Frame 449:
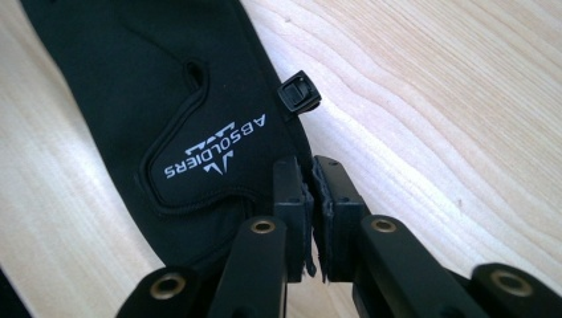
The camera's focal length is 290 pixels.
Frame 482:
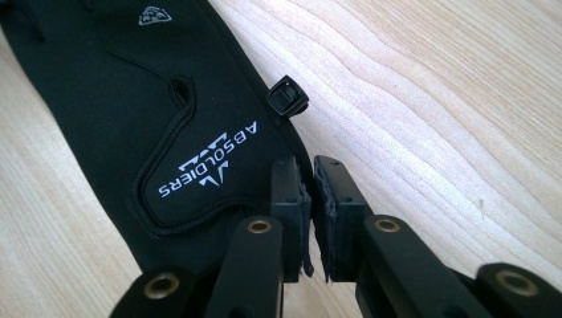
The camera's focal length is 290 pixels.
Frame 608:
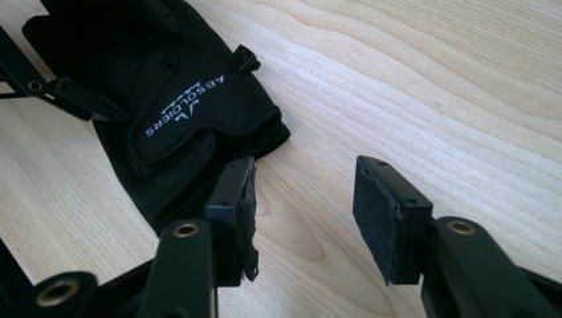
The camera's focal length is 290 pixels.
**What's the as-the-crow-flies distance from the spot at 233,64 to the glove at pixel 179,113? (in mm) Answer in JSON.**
{"result_mm": 39}

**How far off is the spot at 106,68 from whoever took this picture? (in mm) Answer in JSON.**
{"result_mm": 180}

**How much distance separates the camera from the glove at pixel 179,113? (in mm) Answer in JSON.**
{"result_mm": 145}

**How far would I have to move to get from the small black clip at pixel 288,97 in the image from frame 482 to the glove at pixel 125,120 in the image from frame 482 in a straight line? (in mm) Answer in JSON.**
{"result_mm": 68}

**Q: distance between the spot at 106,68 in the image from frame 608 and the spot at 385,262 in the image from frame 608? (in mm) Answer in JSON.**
{"result_mm": 191}

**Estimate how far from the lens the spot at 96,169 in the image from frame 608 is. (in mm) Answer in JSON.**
{"result_mm": 180}

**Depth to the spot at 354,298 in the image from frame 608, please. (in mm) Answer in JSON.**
{"result_mm": 136}

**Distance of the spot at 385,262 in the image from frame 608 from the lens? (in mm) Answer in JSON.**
{"result_mm": 79}

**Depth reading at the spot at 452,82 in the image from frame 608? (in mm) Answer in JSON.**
{"result_mm": 161}

